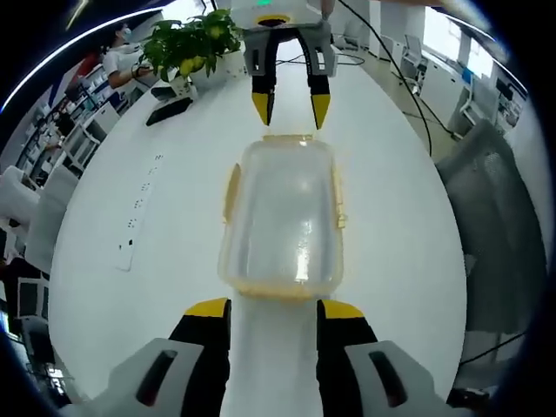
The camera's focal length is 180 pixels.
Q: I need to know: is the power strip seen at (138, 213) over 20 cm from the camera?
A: yes
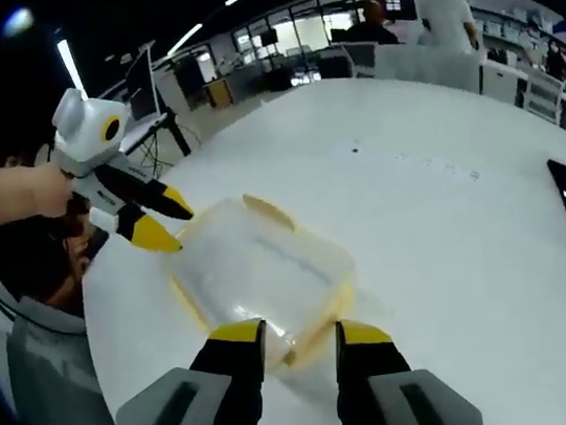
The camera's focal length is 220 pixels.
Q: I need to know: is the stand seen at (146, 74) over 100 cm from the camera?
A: no
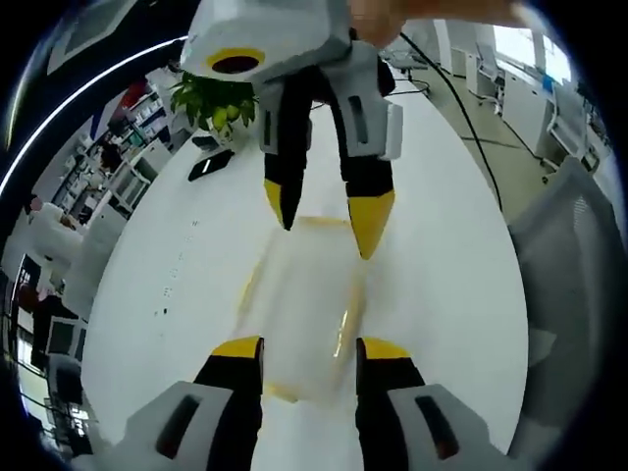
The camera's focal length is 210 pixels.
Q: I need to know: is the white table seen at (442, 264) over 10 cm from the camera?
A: yes
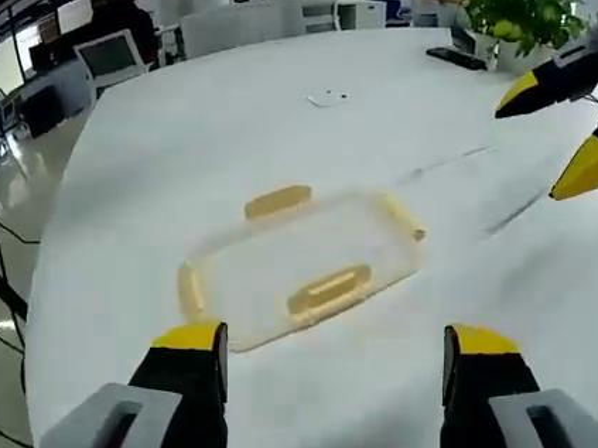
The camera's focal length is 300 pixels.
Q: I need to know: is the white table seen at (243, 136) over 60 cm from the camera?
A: no
